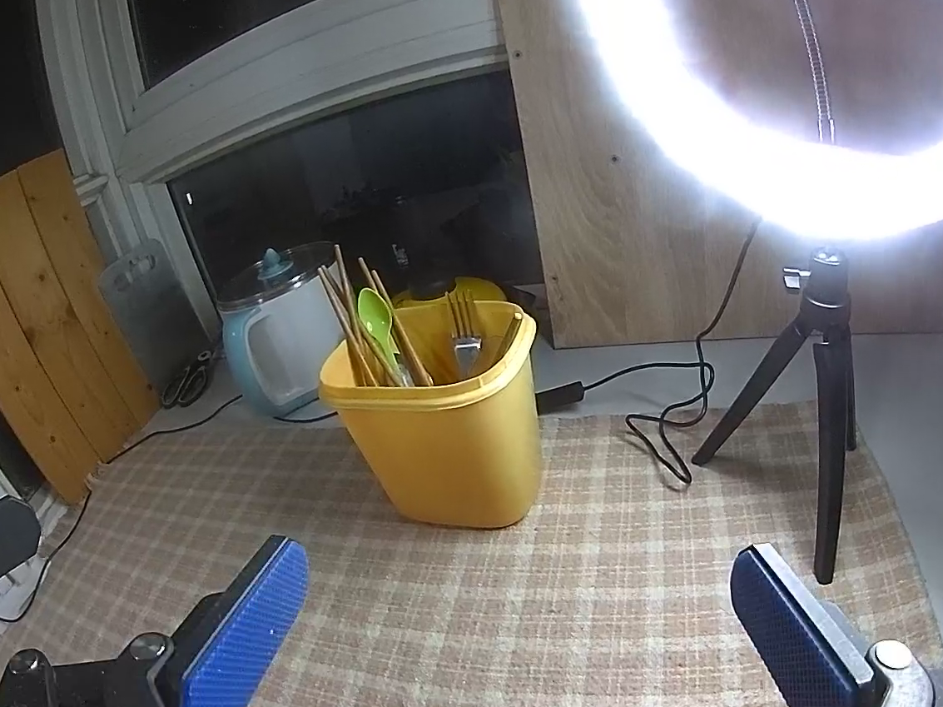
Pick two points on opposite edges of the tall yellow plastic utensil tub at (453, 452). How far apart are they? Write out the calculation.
Real size ≈ 17.3 cm
Opposite edges: (424, 302), (435, 524)
Size in the image = √((435 − 424)² + (524 − 302)²) = 222 px
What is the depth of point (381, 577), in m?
0.360
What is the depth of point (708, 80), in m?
0.405
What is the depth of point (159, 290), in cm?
67.2
